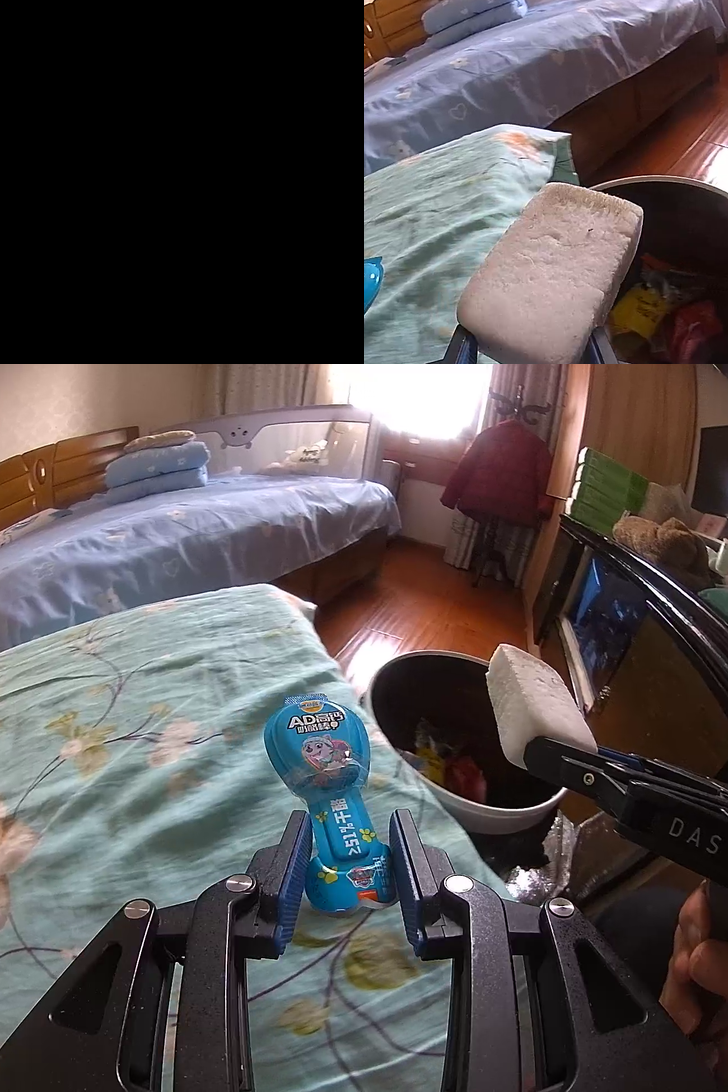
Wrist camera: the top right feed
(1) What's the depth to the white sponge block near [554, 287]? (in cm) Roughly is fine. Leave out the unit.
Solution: 11
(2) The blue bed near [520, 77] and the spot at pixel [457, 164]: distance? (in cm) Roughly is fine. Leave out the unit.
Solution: 45
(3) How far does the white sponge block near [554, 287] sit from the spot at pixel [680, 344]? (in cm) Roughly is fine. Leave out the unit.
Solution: 21
